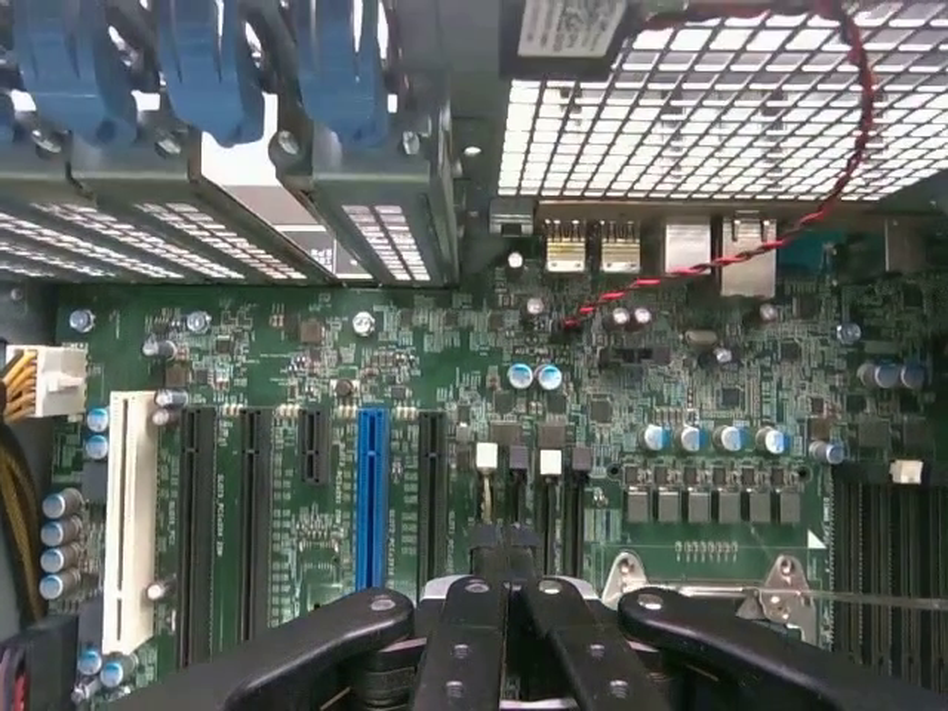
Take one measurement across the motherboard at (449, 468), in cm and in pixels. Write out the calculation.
Actual size ≈ 29.8 cm
Edges: (81, 490), (937, 440)
Size in the image = √((937 - 81)² + (490 - 440)²) = 857 px
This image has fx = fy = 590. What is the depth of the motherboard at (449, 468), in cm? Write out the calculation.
Distance from the camera = focal length · actual size / size in the image = 590 · 29.8 / 857 = 20.5 cm
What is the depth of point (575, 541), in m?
0.199
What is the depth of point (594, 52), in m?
0.073
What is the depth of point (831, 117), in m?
0.116
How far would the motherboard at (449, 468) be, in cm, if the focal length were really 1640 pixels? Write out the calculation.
Distance from the camera = focal length · actual size / size in the image = 1640 · 29.8 / 857 = 57.0 cm
